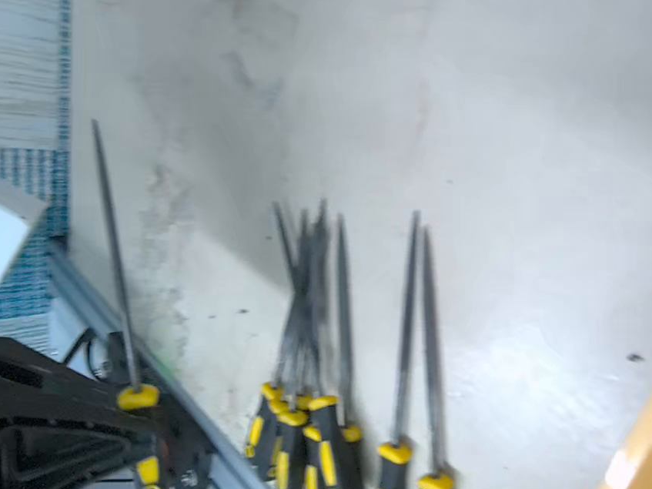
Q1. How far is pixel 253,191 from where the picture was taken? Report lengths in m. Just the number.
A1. 0.360

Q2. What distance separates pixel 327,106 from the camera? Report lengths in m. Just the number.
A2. 0.300

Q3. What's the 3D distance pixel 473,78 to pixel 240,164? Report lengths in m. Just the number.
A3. 0.187

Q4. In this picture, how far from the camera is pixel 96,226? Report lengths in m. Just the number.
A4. 0.582

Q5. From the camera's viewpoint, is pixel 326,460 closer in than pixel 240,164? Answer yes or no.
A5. yes

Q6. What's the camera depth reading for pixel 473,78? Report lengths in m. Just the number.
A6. 0.230

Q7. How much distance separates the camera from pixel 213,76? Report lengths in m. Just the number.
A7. 0.387

